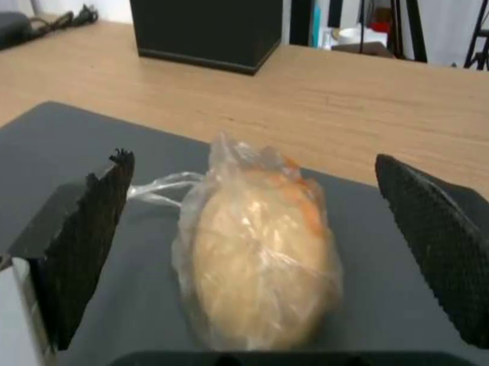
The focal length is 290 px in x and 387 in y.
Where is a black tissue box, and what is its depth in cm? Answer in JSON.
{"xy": [204, 12], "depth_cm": 38.7}
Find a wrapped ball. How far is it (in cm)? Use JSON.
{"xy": [258, 261], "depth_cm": 13.2}
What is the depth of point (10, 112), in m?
0.355
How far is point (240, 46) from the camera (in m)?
0.383
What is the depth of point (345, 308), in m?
0.158
